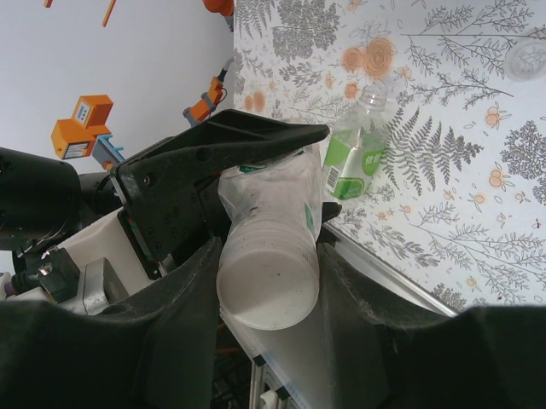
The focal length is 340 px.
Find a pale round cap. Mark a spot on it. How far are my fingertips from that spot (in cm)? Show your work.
Where the fingertips would meet: at (270, 246), depth ≈ 14.9 cm
Pale round cap: at (523, 59), depth ≈ 28.5 cm
Ahead = object depth - fingertip depth = 28.5 - 14.9 = 13.6 cm
Right of the fingertips ≈ 21.5 cm
Down from the fingertips ≈ -14.3 cm
Total distance = √(ahead² + right² + down²) = √(13.6² + 21.5² + (-14.3)²) = 29.2 cm
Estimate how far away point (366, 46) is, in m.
0.412
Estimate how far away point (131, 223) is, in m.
0.183
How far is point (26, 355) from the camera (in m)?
0.035
